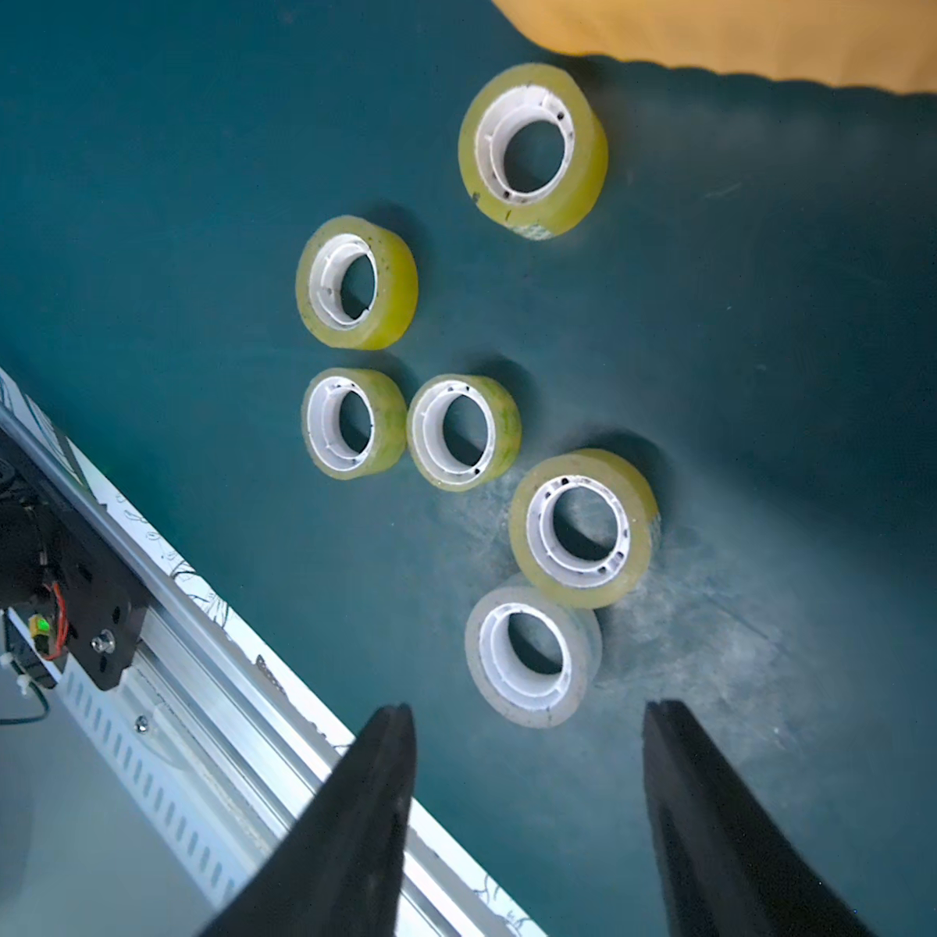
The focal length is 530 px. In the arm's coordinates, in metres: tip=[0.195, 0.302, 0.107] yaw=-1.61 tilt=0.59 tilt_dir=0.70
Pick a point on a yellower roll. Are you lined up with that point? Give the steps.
Yellower roll: at (584, 529)
Where the gripper would land: (632, 599)
Offset right in the picture ~ -0.018 m
Offset up in the picture ~ 0.022 m
Picture right, in the arm's axes = (cos(yaw), sin(yaw)) = (cos(-1.61), sin(-1.61)) = (-0.039, -0.999)
Picture up, in the arm's axes = (-sin(yaw), cos(yaw)) = (0.999, -0.039)
Move = offset right * picture right + offset up * picture up = -0.018 * (-0.039, -0.999) + 0.022 * (0.999, -0.039) = (0.023, 0.017) m
Goal = tip + move = (0.195, 0.302) + (0.023, 0.017) = (0.218, 0.319) m
Distance to move = sqrt(0.023**2 + 0.017**2) = 0.029 m
Lined up (within 0.02 m)? 0.029 >= 0.02, so no
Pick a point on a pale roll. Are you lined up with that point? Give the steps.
Pale roll: at (532, 654)
Where the gripper would land: (632, 599)
Offset right in the picture ~ -0.037 m
Offset up in the picture ~ -0.024 m
Picture right, in the arm's axes = (cos(yaw), sin(yaw)) = (cos(-1.61), sin(-1.61)) = (-0.039, -0.999)
Picture up, in the arm's axes = (-sin(yaw), cos(yaw)) = (0.999, -0.039)
Move = offset right * picture right + offset up * picture up = -0.037 * (-0.039, -0.999) + (-0.024) * (0.999, -0.039) = (-0.023, 0.038) m
Goal = tip + move = (0.195, 0.302) + (-0.023, 0.038) = (0.172, 0.340) m
Distance to move = sqrt((-0.023)**2 + 0.038**2) = 0.044 m
Lined up (within 0.02 m)? 0.044 >= 0.02, so no
